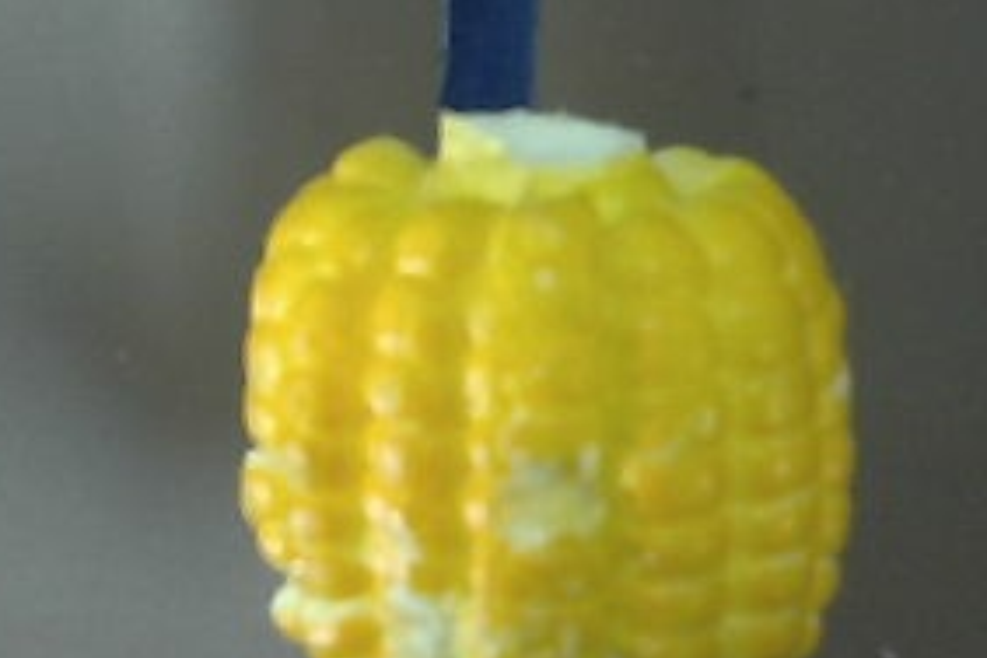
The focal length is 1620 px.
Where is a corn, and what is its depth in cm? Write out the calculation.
Pixel: (551, 383)
Endpoints: (253, 528), (845, 528)
Span in the image = 845 - 253 = 592 px
Physical span ~ 4.4 cm
Distance = focal length * physical span / span in the image = 1620 * 4.4 / 592 = 12.0 cm
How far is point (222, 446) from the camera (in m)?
0.181
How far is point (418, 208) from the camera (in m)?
0.123
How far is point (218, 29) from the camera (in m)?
0.173
